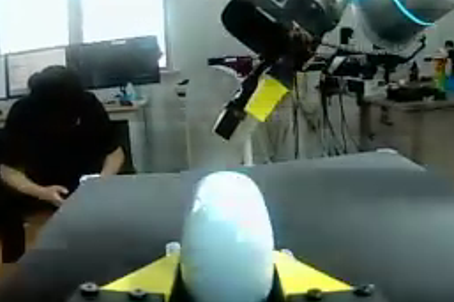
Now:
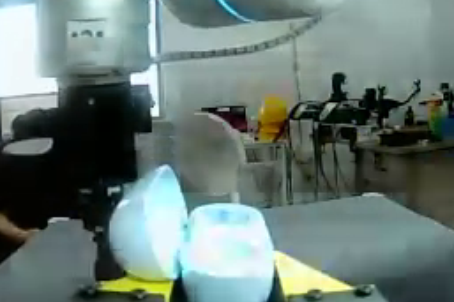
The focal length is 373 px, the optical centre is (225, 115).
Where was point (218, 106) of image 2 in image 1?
[225, 57]
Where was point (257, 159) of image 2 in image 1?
hidden
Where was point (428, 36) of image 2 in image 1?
out of view
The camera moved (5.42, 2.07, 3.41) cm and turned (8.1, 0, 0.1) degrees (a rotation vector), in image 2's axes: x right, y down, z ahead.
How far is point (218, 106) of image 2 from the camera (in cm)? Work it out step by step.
Same point in image 1: (225, 57)
Lens distortion: small
With the camera's turn undone = (225, 57) rotated by (-8.1, 0, -0.1) degrees = (225, 110)
Disparity in x = 225 − 218 = 7 px, too small to triangulate
Estimated depth ≈ 281.3 cm
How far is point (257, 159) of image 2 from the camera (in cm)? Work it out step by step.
Same point in image 1: hidden, so can't triangulate
Estimated depth ≈ 259.1 cm
